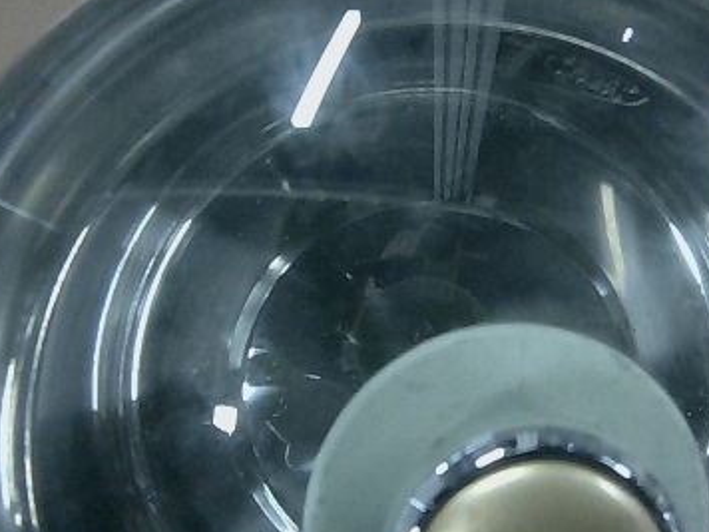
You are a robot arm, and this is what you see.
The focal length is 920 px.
Of the spot at pixel (514, 489) and the spot at pixel (313, 26), the shallower in depth is the spot at pixel (514, 489).
From the spot at pixel (492, 92) to the spot at pixel (514, 489) it is 103 millimeters.
The nearer to the camera, of the spot at pixel (516, 327) and the spot at pixel (492, 92), is the spot at pixel (516, 327).
The estimated depth of the spot at pixel (359, 525) from the camera is 167 millimeters.
The spot at pixel (20, 90) and the spot at pixel (313, 26) are 59 millimeters apart.
The spot at pixel (20, 90) has a depth from the camera of 188 millimeters.
